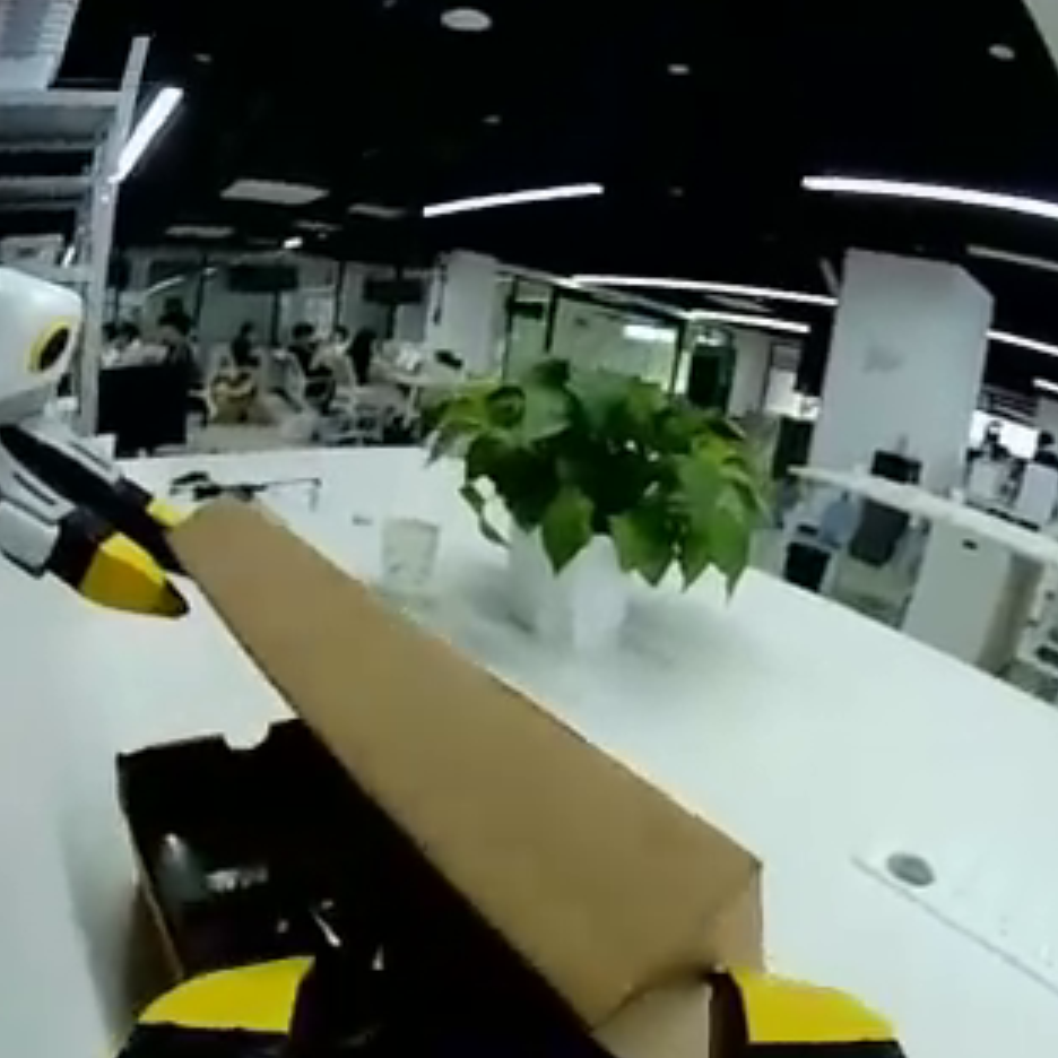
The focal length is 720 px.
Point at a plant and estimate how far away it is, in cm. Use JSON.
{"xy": [588, 452], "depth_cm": 65.1}
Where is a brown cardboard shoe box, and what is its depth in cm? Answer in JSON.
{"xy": [625, 900], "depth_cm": 11.5}
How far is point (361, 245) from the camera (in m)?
5.695
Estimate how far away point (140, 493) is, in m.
0.330
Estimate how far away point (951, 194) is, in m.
2.821
